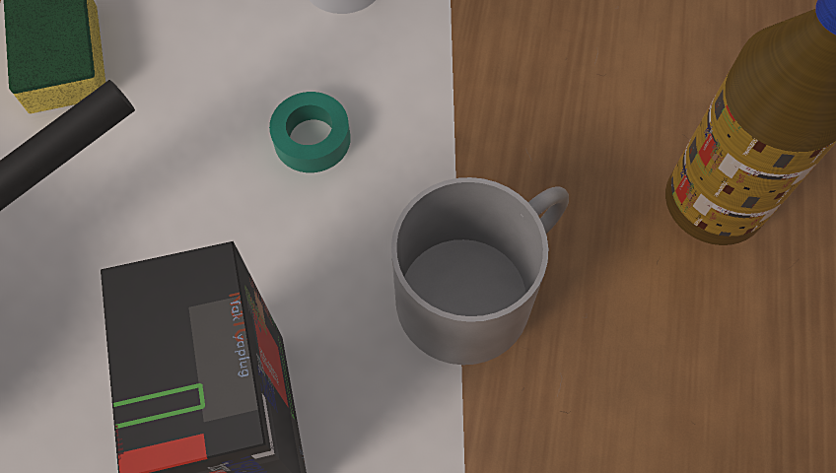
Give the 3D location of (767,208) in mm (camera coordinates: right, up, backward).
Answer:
(213, 17, -512)

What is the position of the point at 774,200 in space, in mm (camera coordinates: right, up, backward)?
(213, 21, -502)

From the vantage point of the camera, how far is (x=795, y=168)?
0.46m

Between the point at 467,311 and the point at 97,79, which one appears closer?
the point at 467,311

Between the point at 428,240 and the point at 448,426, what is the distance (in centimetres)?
11.7

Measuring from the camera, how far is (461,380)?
0.52 metres

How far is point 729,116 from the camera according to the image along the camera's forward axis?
0.46m

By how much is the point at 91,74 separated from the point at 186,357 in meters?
0.29

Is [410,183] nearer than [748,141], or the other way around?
[748,141]

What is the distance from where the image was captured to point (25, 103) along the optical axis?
1.940 ft

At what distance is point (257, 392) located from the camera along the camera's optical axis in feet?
1.20

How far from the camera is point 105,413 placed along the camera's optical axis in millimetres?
516

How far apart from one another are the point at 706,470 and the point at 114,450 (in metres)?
0.35

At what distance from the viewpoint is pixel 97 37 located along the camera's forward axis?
2.027ft

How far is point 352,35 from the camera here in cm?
63.1

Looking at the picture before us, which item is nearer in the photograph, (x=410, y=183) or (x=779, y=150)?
(x=779, y=150)

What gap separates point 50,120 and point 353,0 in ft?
0.77

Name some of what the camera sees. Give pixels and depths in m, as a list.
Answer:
- mug (470, 266): 0.550 m
